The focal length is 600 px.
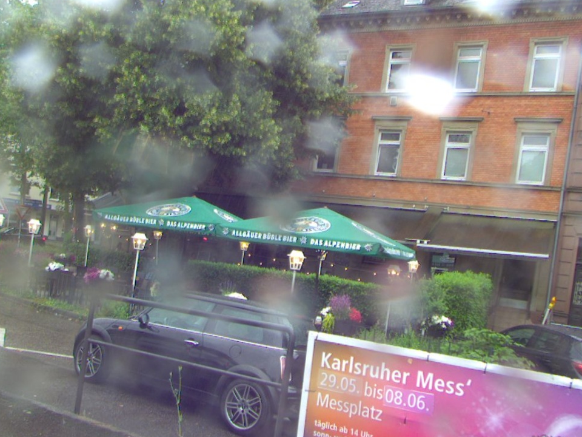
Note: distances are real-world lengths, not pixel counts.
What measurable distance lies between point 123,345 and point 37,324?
6.06 m

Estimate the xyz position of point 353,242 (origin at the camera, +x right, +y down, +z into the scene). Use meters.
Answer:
(1.33, 0.51, 13.21)

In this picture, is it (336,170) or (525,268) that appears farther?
(336,170)

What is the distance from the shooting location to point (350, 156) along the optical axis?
26.9 metres

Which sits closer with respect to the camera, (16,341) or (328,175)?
(16,341)

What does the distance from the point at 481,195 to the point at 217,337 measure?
19.8 meters

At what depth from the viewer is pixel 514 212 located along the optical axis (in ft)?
78.6

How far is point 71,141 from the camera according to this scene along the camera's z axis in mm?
23307

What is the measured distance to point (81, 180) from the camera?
69.9ft

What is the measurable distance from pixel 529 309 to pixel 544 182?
4675mm

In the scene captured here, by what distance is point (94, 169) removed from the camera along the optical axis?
20.6 m

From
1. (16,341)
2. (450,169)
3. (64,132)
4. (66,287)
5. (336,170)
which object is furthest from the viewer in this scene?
(336,170)

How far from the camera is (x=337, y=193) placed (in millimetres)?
26914

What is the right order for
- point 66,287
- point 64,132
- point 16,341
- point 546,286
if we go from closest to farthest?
point 16,341 < point 66,287 < point 64,132 < point 546,286

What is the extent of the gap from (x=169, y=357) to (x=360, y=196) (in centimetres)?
2012

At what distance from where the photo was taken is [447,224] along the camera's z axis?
24033 mm

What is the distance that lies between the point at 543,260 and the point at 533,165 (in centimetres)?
503

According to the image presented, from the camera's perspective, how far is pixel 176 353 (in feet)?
22.6

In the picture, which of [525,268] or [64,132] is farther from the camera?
[525,268]

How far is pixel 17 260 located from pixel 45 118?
7307 mm

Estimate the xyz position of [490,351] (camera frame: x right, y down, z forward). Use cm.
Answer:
(348, 226, 1079)

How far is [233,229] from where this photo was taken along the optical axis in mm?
14372

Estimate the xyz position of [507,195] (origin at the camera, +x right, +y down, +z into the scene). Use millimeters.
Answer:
(8291, -812, 24151)
